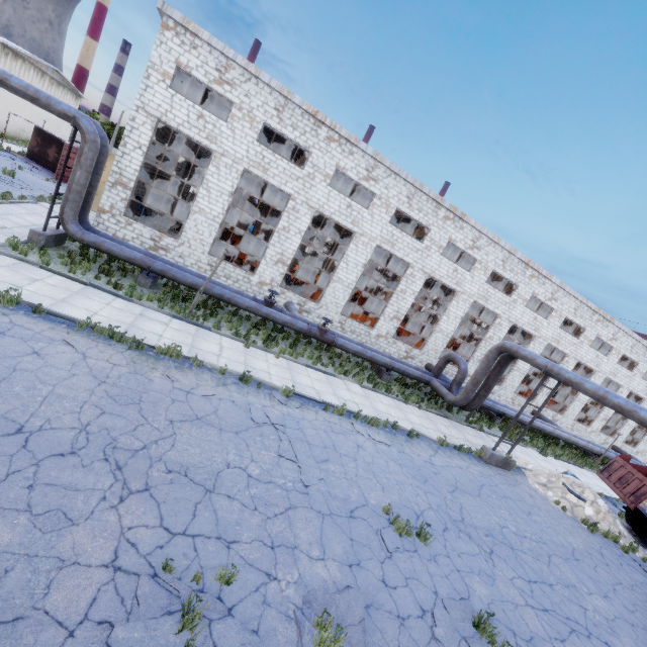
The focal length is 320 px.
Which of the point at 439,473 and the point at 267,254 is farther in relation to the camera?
the point at 267,254

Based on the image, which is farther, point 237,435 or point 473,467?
point 473,467

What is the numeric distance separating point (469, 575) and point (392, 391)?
1056 centimetres

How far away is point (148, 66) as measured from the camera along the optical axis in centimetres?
1515

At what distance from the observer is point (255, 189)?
33.7 metres

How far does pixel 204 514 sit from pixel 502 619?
6.67 metres

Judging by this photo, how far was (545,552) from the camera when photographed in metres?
10.2

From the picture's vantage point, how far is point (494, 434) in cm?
1953

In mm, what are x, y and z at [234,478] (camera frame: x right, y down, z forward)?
(-1886, 3272, 6820)

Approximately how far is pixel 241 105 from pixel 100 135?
6949 mm

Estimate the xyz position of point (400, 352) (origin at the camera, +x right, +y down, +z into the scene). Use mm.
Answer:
(5723, 2132, 23938)

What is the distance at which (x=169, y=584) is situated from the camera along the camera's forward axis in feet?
14.7

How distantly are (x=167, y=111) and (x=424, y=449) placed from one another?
64.2 ft

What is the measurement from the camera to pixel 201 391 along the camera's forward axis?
29.8 ft

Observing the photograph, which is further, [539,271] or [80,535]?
[539,271]

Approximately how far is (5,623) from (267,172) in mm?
18425

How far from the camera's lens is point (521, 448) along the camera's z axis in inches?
789

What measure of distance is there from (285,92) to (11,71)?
3384 centimetres

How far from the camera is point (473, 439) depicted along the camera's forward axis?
17.1 m

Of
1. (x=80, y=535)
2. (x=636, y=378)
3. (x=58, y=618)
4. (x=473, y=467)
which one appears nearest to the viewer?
(x=58, y=618)

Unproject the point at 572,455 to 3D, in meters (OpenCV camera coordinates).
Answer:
(17.55, 9.29, 22.78)

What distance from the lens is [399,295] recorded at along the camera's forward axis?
880 inches

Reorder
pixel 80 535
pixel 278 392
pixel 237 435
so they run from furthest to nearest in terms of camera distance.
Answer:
pixel 278 392, pixel 237 435, pixel 80 535
